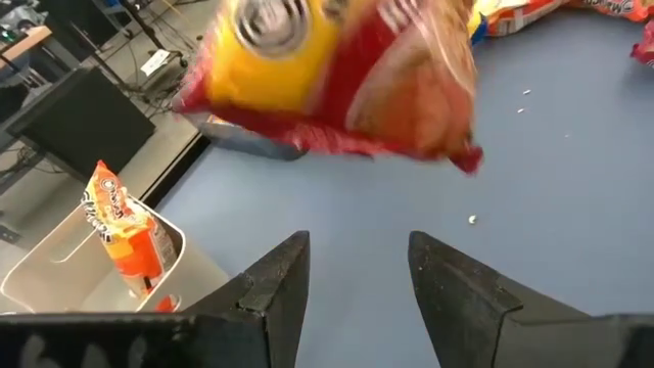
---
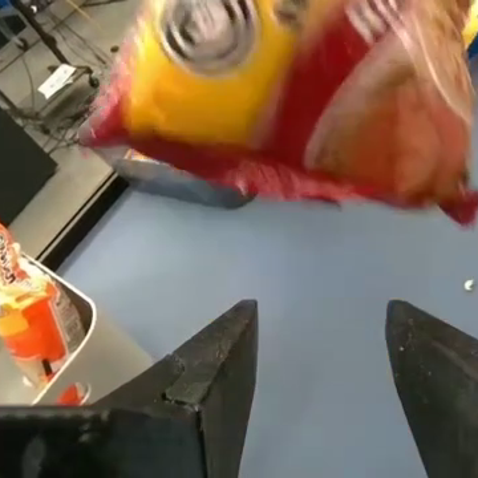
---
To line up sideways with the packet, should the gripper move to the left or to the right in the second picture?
left
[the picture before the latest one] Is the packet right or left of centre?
left
